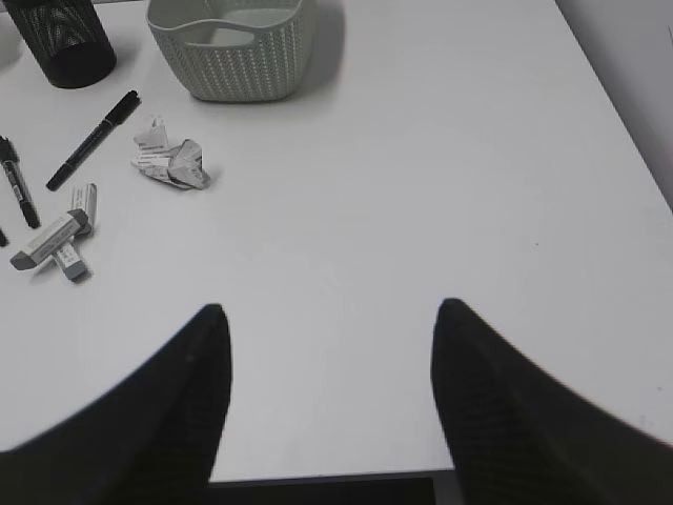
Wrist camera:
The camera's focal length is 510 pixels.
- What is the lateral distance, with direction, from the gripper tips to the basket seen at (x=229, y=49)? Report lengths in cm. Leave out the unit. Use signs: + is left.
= 8.6
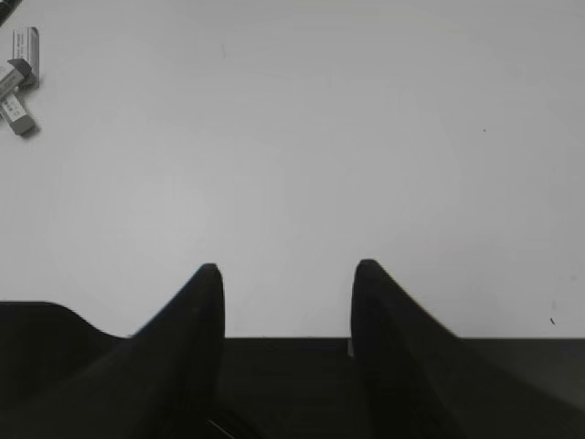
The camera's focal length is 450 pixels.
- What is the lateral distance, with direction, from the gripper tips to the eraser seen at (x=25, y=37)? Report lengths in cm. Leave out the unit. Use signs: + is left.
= 21.5
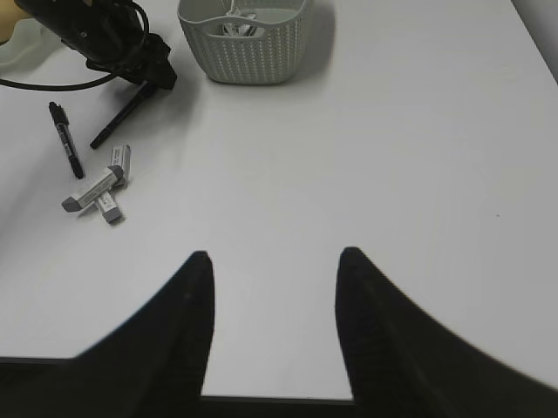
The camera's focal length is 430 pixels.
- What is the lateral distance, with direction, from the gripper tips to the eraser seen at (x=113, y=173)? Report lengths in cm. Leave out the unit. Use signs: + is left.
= 15.9
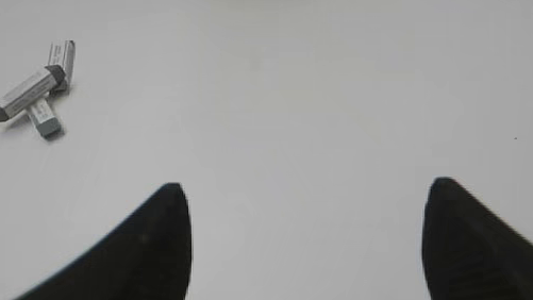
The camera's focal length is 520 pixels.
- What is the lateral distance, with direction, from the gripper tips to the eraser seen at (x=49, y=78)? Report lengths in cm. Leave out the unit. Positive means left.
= 19.9
